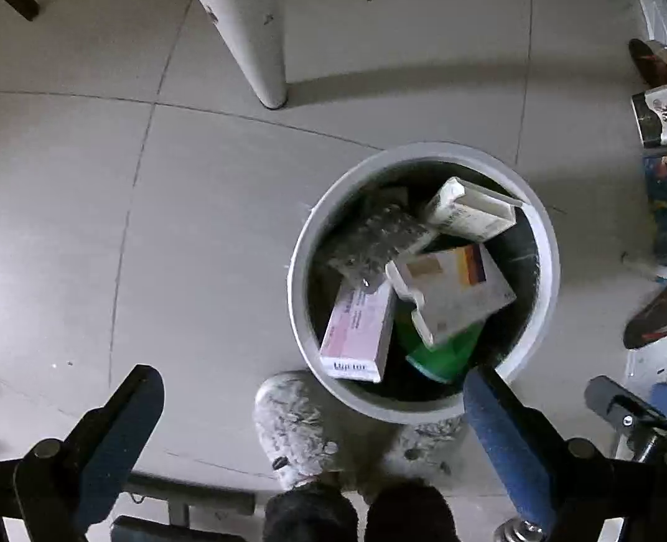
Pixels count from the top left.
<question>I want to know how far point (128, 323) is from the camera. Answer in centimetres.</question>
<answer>From where the picture was taken, point (128, 323) is about 54 centimetres away.</answer>
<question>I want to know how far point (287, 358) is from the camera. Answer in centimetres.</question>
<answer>From where the picture was taken, point (287, 358) is about 57 centimetres away.</answer>
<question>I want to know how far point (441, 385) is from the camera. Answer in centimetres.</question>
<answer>From where the picture was taken, point (441, 385) is about 34 centimetres away.</answer>
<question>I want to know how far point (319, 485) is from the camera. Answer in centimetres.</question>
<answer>From where the picture was taken, point (319, 485) is about 48 centimetres away.</answer>
